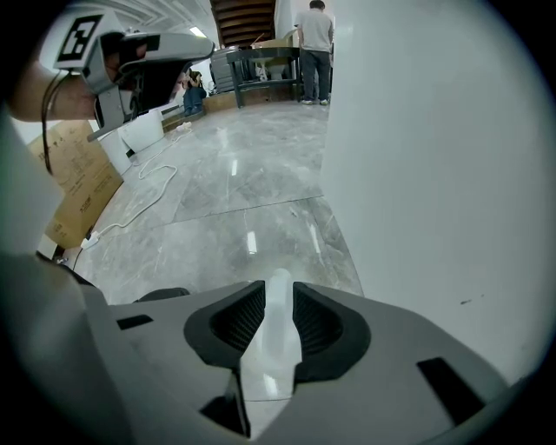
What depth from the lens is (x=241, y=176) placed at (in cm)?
44.0

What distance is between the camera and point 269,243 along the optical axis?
0.281 meters

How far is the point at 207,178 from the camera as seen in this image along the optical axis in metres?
0.451

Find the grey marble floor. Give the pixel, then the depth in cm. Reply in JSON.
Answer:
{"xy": [234, 201], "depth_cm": 36.6}

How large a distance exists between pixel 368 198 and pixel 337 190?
0.103m

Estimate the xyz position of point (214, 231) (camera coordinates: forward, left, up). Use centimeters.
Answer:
(30.6, 17.0, -3.6)

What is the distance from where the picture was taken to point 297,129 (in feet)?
2.343

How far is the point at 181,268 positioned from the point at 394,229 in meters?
0.413

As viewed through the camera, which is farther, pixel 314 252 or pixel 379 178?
pixel 314 252

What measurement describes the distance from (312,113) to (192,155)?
1114mm

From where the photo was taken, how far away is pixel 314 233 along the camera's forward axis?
29.0 cm

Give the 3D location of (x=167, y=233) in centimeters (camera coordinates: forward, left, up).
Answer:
(30.8, 33.3, -4.7)

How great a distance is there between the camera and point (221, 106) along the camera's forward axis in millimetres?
1846

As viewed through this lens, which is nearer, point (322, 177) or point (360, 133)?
point (360, 133)

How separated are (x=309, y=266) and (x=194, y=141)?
1.130 meters

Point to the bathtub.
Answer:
(433, 174)

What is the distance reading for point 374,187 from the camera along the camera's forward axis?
172mm

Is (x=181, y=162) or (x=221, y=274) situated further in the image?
(x=181, y=162)

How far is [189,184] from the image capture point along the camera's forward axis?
44.0 cm
